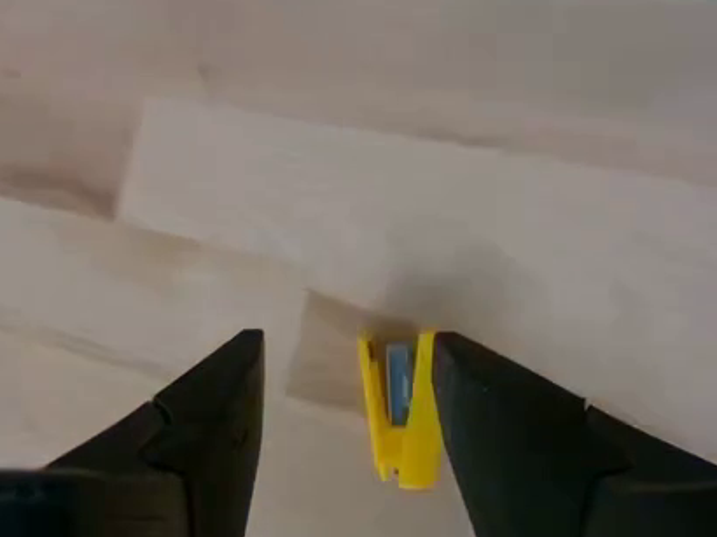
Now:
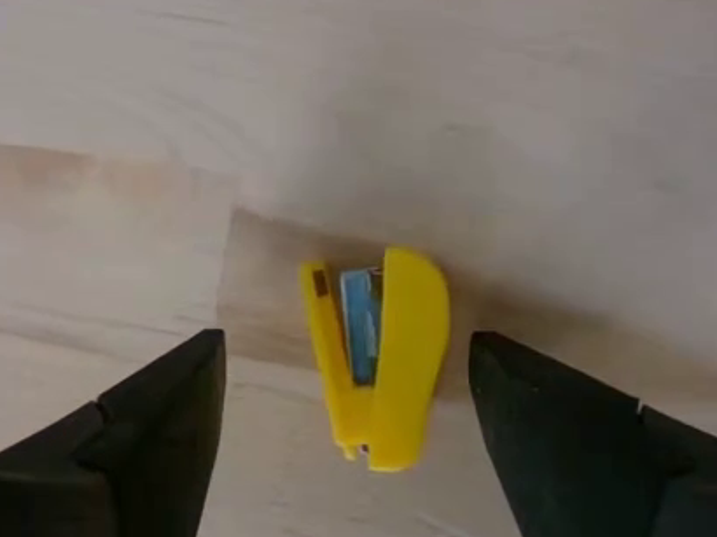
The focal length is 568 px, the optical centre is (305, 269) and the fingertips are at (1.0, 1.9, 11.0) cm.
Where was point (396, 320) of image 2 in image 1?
[423, 379]
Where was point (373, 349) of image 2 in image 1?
[406, 401]
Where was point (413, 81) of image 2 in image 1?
[449, 214]
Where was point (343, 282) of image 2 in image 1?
[388, 352]
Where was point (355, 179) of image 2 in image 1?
[402, 278]
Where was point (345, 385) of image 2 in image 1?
[384, 425]
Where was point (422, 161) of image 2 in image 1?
[452, 270]
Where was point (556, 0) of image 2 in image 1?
[554, 168]
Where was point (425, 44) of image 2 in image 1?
[459, 190]
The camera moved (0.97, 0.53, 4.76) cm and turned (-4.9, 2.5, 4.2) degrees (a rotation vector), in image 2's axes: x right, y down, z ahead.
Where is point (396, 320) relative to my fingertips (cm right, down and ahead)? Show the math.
Same point in image 1: (423, 379)
Lens distortion: small
With the camera's turn undone = (423, 379) rotated by (4.9, -2.5, -4.2) degrees = (402, 321)
Parallax in x = 402 - 396 = 6 px, too small to triangulate
Depth by eye ≈ 10.0 cm
Right of the camera = (x - centre x) · depth / focal length = (396 - 305) · 10.0 / 568 = 1.6 cm
Down from the camera = (y - centre y) · depth / focal length = (320 - 269) · 10.0 / 568 = 0.9 cm
Offset = (right, down, depth) - fingertips = (1.6, 0.9, 10.0) - (1.0, 1.9, 11.0) = (0.6, -1.0, -1.0) cm
Between the fingers? maybe
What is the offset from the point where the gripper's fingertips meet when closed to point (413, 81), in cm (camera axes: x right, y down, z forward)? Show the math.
Same point in image 1: (449, 214)
Lens distortion: small
With the camera's turn undone = (449, 214) rotated by (4.9, -2.5, -4.2) degrees = (418, 156)
Parallax in y = 156 - 81 = 75 px
Pixels from centre = 156 - 269 = -113 px
Depth = (focal length · move down - pixels from centre · move ahead) / parallax = (568 · 0.53 - (-113) · 4.76) / 75 = (301.04 - (-537.88)) / 75 = 838.92 / 75 = 11.2 cm
Right of the camera = (x - centre x) · depth / focal length = (413 - 305) · 11.2 / 568 = 2.1 cm
Down from the camera = (y - centre y) · depth / focal length = (81 - 269) · 11.2 / 568 = -3.7 cm
Offset = (right, down, depth) - fingertips = (2.1, -3.7, 11.2) - (1.0, 1.9, 11.0) = (1.1, -5.6, 0.2) cm
Between the fingers? no
